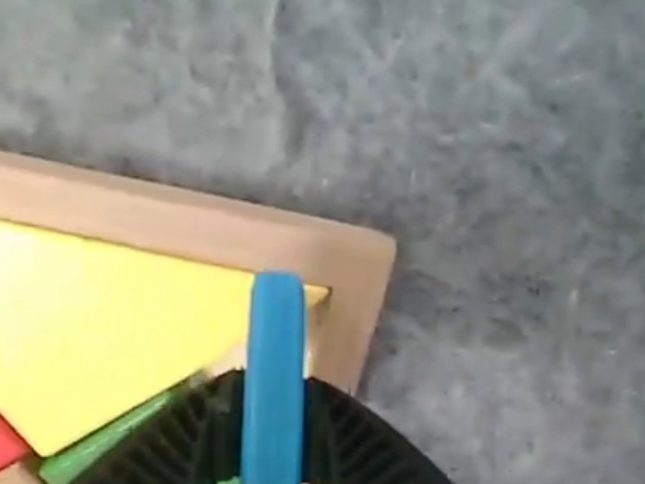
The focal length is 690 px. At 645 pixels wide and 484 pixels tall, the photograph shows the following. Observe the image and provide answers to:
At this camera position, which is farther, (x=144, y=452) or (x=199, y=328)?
(x=199, y=328)

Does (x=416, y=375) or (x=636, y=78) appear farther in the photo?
(x=416, y=375)

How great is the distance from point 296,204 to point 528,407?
0.228ft

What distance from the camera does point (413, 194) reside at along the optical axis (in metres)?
0.138

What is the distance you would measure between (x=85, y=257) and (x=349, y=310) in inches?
2.06

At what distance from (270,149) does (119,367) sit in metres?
0.053

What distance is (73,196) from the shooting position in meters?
0.127

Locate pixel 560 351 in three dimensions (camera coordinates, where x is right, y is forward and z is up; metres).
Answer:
(0.051, 0.150, -0.024)

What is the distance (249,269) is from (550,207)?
0.061m

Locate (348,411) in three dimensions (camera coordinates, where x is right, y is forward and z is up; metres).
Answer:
(0.004, 0.116, -0.029)

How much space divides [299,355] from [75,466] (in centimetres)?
6.3

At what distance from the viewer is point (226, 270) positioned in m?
0.132

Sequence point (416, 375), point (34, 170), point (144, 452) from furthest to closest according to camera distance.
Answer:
point (416, 375) > point (34, 170) > point (144, 452)

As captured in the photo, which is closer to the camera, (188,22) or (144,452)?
(144,452)

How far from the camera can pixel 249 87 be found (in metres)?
0.131

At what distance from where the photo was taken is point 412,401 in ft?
0.502

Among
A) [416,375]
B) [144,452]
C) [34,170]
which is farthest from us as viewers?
[416,375]

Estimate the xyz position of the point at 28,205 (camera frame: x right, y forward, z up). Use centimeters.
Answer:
(-5.5, 12.6, 0.7)

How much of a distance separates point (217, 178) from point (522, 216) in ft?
0.200

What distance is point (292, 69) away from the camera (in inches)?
5.12

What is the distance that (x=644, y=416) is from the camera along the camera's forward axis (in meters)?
0.155

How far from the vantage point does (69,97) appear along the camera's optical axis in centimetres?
13.1

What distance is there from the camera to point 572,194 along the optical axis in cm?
13.8
